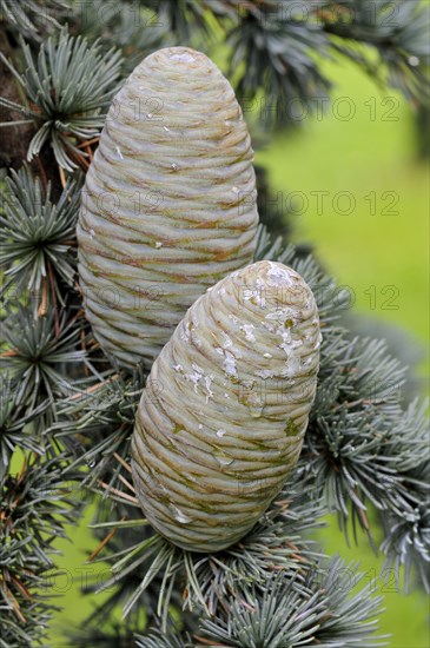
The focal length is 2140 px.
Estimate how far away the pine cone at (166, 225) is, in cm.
52.2
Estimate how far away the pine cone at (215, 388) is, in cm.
51.0
